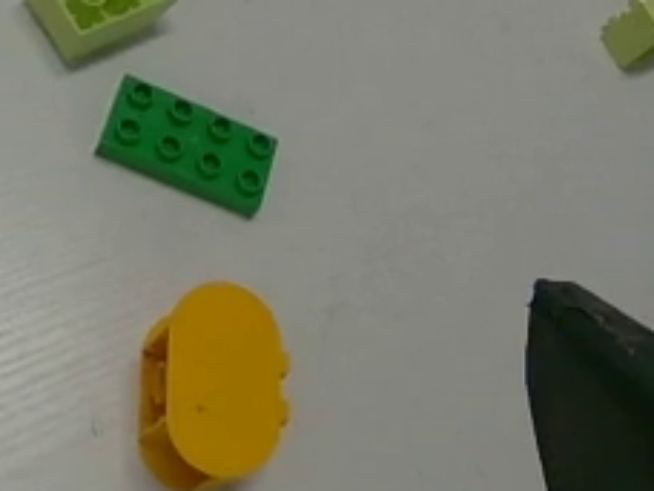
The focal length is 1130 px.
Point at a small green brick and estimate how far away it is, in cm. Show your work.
Pixel: (162, 136)
Endpoints: (111, 113), (267, 179)
Size in pixels = sqrt((267 - 111)**2 + (179 - 113)**2) = 169 px
True size ~ 6.2 cm
Distance = focal length * true size / size in pixels = 1130 * 6.2 / 169 = 41.5 cm
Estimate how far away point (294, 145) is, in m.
0.444
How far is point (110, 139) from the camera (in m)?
0.404
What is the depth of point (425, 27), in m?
0.496
